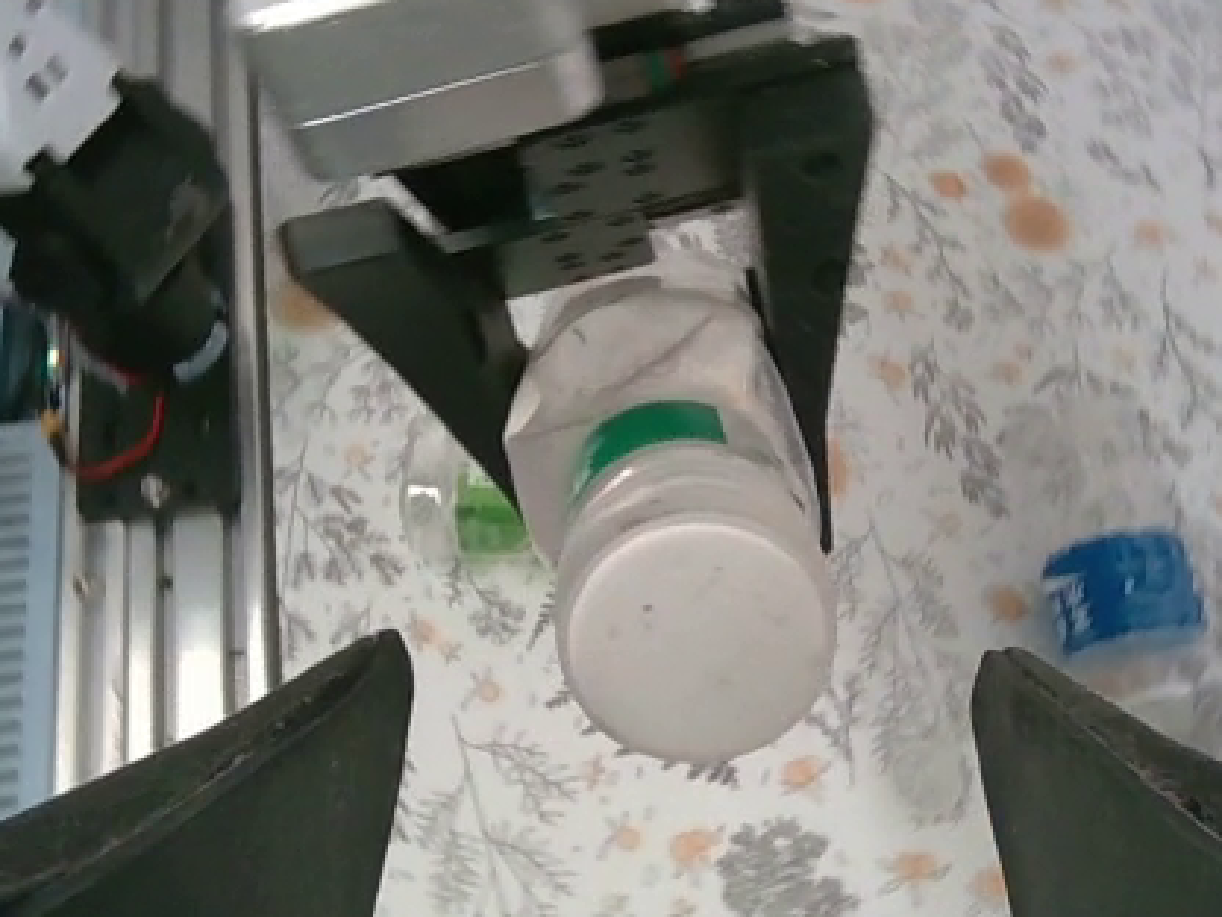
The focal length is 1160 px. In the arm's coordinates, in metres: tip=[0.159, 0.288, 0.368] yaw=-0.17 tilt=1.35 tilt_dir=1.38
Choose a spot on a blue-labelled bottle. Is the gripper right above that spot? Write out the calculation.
Blue-labelled bottle: at (1126, 601)
Where the gripper would land: (679, 714)
Gap right in the picture ≈ 0.214 m
Gap up in the picture ≈ 0.150 m
Picture right, in the arm's axes = (cos(yaw), sin(yaw)) = (cos(-0.17), sin(-0.17)) = (0.986, -0.169)
Picture up, in the arm's axes = (-sin(yaw), cos(yaw)) = (0.169, 0.986)
Move = gap right × picture right + gap up × picture up = 0.214 × (0.986, -0.169) + 0.150 × (0.169, 0.986) = (0.236, 0.112) m
Goal = tip + move = (0.159, 0.288) + (0.236, 0.112) = (0.395, 0.400) m
Length of the move = √(0.236² + 0.112²) = 0.261 m
Lined up (within 0.02 m)? 0.261 ≥ 0.02, so no
